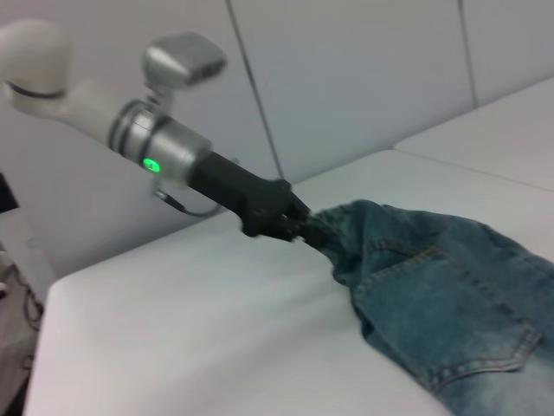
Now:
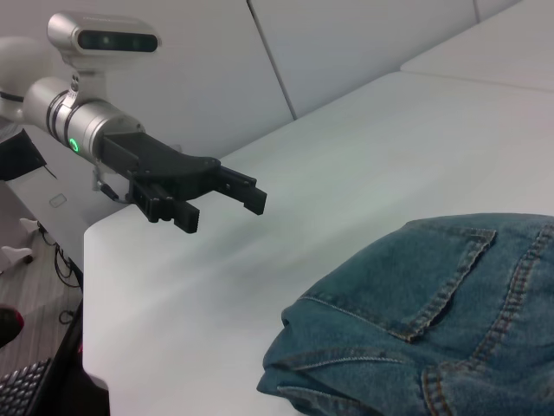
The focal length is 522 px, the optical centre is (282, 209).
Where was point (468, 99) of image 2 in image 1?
[462, 187]
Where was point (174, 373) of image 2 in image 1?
out of view
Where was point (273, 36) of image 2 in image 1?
[269, 103]
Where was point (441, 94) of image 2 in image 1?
[435, 178]
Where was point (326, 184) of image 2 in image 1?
[310, 263]
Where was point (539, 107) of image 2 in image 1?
[536, 205]
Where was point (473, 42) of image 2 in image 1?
[469, 127]
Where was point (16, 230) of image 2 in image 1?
out of view
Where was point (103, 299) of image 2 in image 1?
[55, 369]
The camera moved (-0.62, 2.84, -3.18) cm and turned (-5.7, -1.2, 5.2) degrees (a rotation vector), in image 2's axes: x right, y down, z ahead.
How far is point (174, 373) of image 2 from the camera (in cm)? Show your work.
In image 1: out of view, so can't triangulate
Depth ≈ 43.0 cm
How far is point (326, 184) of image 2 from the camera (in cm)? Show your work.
In image 1: (310, 263)
Lens distortion: small
Corrected for the turn = (310, 263) rotated by (5.7, 1.2, -5.2) degrees = (323, 208)
Disparity in y = 208 − 184 = 24 px
Pixels from centre = 208 − 209 = -1 px
Depth = (focal length × move down − pixels from centre × move ahead) / disparity = (522 × 2.84 − (-1) × (-3.18)) / 24 = (1482.48 − 3.18) / 24 = 1479.3 / 24 = 61.6 cm
